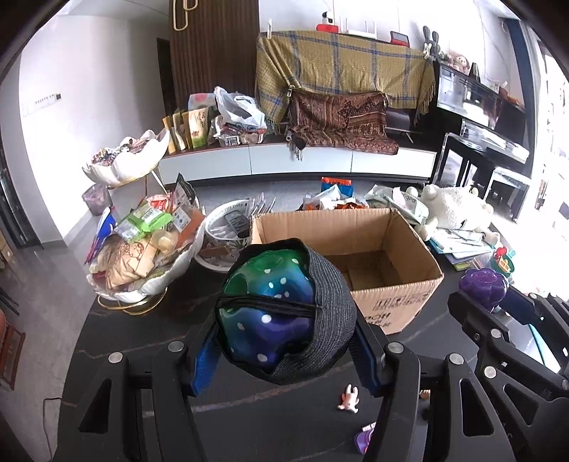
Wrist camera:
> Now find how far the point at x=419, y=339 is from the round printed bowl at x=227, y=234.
~414 millimeters
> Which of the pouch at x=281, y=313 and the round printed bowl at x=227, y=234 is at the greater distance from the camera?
the round printed bowl
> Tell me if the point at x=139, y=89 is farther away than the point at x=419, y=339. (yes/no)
yes
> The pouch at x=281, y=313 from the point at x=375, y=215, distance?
~302 millimeters
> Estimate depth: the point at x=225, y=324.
~78 millimeters
